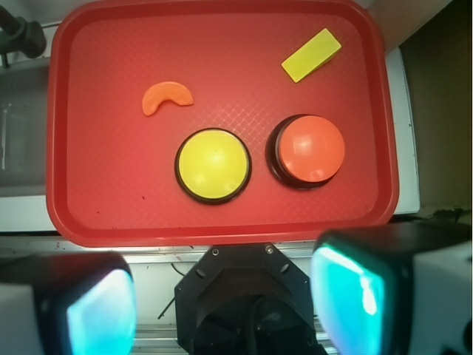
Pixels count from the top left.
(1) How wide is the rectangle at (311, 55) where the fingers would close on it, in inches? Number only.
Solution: 1.3
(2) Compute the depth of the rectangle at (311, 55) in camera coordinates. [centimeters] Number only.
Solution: 28.5
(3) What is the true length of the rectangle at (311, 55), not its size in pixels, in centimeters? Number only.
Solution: 7.0
